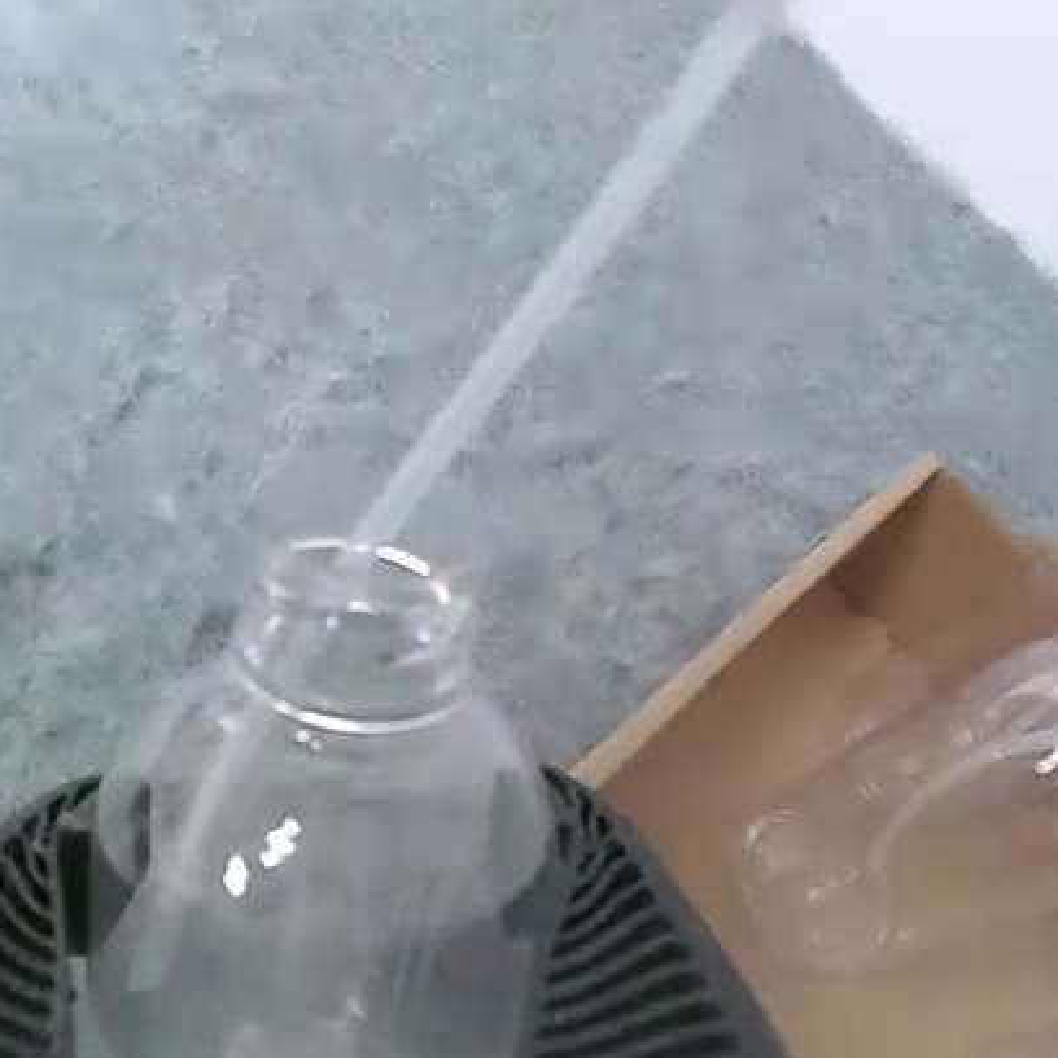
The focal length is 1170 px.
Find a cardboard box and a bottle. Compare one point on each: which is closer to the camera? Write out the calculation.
Cardboard box: at (927, 587), depth ≈ 29.7 cm
Bottle: at (322, 893), depth ≈ 11.1 cm
Comparison: 11.1 < 29.7
Closer to the camera: bottle
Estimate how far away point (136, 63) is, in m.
0.364
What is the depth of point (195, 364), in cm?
30.6
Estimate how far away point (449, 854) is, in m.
0.112
